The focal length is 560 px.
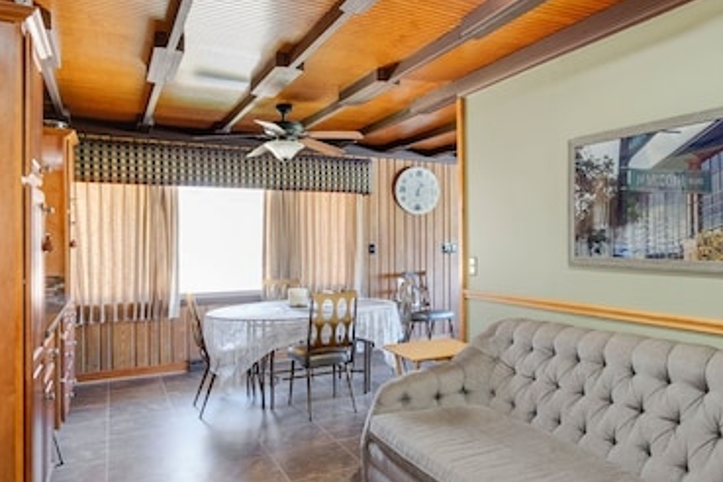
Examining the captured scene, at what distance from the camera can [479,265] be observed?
154 inches

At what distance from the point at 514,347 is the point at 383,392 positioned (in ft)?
2.56

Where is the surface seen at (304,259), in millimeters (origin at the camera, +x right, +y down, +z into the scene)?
(-610, 226, 6601)

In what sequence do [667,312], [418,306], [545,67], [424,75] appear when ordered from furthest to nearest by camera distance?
[418,306] → [424,75] → [545,67] → [667,312]

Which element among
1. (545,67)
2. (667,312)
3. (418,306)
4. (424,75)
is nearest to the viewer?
(667,312)

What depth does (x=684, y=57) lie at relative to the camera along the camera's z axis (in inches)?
94.1

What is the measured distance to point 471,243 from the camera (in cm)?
402

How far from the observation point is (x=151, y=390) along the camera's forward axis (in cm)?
553

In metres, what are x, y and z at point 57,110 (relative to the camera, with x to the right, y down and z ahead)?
(-2.50, -1.08, 5.13)

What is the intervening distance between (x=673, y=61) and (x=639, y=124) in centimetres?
31

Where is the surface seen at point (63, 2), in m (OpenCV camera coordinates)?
(-1.44, -1.17, 3.04)

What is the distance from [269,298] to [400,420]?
3556 millimetres

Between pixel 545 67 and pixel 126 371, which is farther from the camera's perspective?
pixel 126 371

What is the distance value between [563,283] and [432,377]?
3.05 ft

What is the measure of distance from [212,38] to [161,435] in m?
2.76

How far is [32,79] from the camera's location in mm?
2546

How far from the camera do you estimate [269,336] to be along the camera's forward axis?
4.62m

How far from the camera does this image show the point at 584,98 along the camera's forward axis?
117 inches

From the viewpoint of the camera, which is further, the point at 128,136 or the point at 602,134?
the point at 128,136

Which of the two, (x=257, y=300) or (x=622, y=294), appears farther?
(x=257, y=300)

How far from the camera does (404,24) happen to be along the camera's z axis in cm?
317

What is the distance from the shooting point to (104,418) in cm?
470

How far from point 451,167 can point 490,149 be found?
370 centimetres
